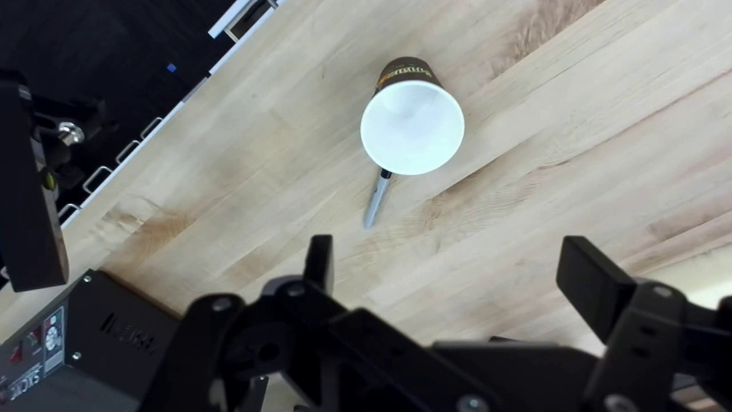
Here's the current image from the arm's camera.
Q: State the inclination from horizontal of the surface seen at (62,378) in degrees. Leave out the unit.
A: 6
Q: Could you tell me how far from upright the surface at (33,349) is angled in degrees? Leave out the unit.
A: 23
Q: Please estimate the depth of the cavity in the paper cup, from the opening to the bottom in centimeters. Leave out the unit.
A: 9.9
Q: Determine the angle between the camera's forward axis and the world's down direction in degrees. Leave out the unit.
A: 37
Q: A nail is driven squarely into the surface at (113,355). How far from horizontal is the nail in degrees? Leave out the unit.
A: 0
